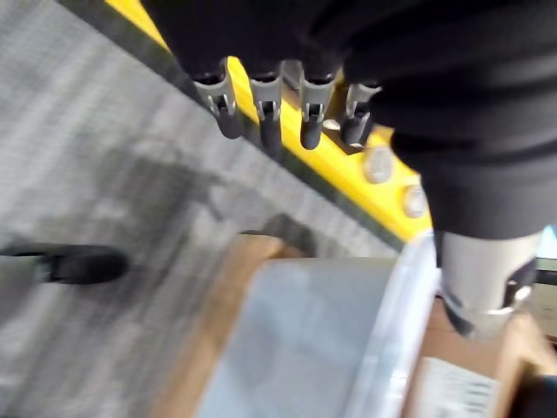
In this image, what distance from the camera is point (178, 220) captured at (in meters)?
0.604

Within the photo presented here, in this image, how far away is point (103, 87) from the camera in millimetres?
528

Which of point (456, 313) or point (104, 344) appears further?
point (104, 344)

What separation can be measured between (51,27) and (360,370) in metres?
0.721

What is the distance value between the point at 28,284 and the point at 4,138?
24.5 cm

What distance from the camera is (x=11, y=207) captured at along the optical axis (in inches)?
17.76

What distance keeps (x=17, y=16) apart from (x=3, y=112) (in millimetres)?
173

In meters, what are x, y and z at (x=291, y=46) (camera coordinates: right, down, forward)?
(0.001, -0.042, 0.065)

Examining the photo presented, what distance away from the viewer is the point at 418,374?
23.2cm

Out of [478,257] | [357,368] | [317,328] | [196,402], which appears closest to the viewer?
[478,257]

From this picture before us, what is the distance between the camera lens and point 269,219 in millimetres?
740

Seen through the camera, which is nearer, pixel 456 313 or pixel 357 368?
pixel 456 313

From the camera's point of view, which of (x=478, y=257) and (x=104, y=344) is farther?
(x=104, y=344)

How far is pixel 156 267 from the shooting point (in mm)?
576

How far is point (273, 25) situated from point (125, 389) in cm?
67.8

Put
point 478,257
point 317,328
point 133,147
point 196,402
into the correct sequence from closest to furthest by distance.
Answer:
point 478,257 → point 317,328 → point 196,402 → point 133,147

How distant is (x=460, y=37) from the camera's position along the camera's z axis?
0.042 m

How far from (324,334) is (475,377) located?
13.0 cm

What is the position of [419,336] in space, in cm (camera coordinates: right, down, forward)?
(11.0, 9.2, 22.5)

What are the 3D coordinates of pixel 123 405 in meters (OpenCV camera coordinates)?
(-0.317, 0.353, 0.534)

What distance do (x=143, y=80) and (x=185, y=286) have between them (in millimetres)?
445

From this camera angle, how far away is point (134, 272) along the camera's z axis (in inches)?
21.78

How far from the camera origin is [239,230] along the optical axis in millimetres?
689
